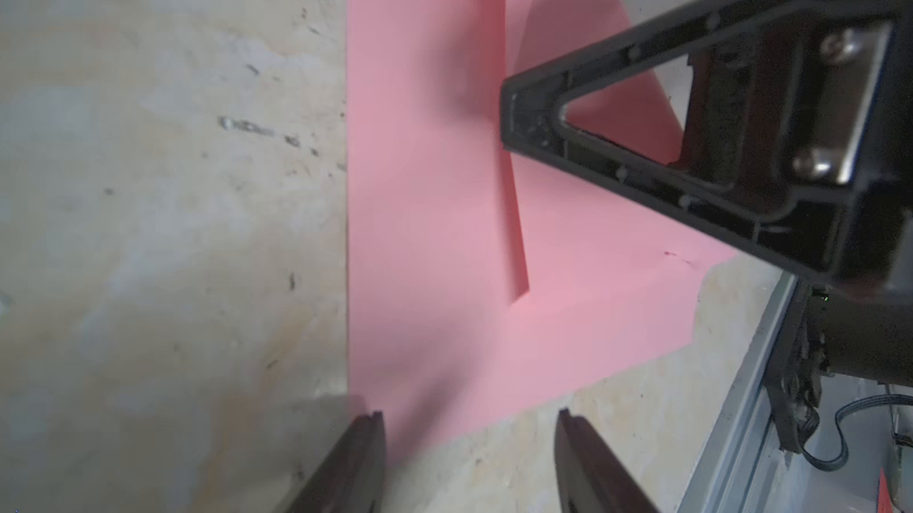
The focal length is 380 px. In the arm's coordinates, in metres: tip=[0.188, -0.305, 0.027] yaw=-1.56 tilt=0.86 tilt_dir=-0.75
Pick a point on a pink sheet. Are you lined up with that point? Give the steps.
Pink sheet: pixel (524, 284)
Spot straight below the gripper: (425, 406)
Offset right in the image ~ 0.037 m
Offset up in the image ~ 0.030 m
Image right, in the arm's axes = (cos(yaw), sin(yaw)) = (cos(-1.56), sin(-1.56)) = (0.011, -1.000)
Image up, in the arm's axes = (-sin(yaw), cos(yaw)) = (1.000, 0.011)
Move = offset right * image right + offset up * image up = 0.037 * (0.011, -1.000) + 0.030 * (1.000, 0.011) = (0.030, -0.037) m
Goal = tip + move = (0.188, -0.305) + (0.030, -0.037) = (0.218, -0.342) m
Distance to move = sqrt(0.030**2 + (-0.037)**2) = 0.048 m
Lined up (within 0.02 m)? 0.048 >= 0.02, so no
